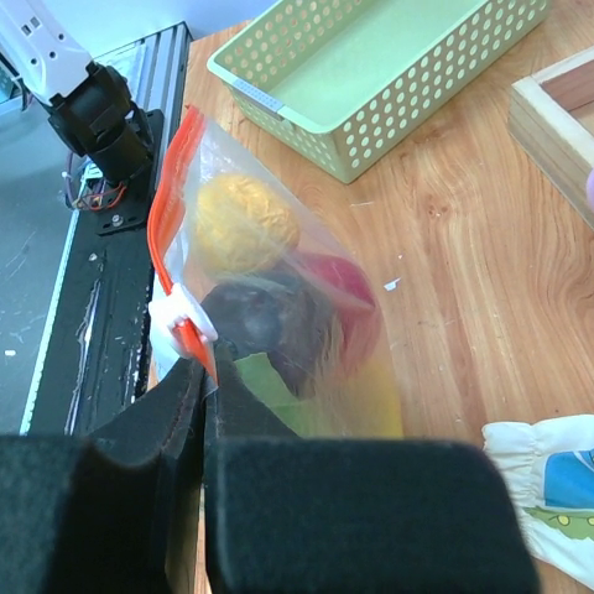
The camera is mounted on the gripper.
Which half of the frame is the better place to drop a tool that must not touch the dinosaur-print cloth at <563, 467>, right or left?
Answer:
left
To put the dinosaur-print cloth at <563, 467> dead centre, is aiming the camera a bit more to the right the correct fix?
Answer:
yes
